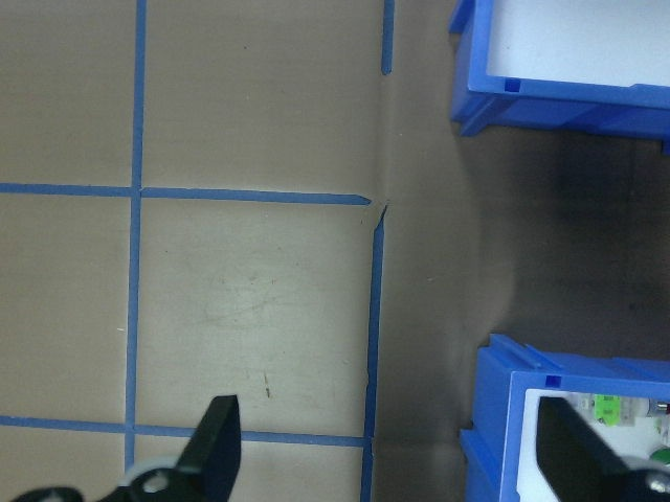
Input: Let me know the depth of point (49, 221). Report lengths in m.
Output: Depth: 0.478m.
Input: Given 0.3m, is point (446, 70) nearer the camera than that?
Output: No
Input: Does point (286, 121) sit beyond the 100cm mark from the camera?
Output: No
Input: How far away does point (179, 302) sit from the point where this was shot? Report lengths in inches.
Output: Approximately 18.7in.
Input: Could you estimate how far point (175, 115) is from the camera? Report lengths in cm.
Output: 47.1cm.
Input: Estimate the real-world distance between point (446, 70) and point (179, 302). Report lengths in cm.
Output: Looks like 34.1cm.
